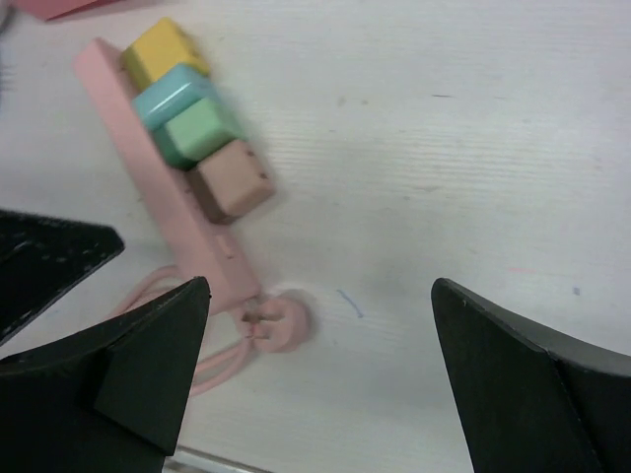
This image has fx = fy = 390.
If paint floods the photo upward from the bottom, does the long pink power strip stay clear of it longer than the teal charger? no
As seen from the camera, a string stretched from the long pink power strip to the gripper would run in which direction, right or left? right
